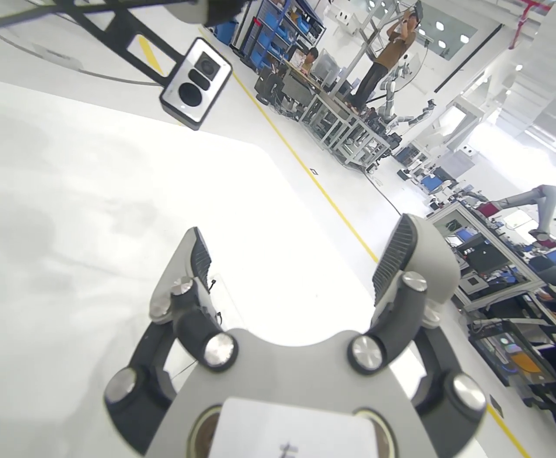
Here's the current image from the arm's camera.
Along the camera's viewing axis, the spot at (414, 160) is 559 cm out.
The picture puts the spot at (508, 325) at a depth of 212 cm.
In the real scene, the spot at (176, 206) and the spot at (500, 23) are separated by 731 cm, point to point.
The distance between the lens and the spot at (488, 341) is 212 cm.
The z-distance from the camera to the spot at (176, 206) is 35 cm.
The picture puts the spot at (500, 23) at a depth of 414 cm.
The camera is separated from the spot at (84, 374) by 18 cm.
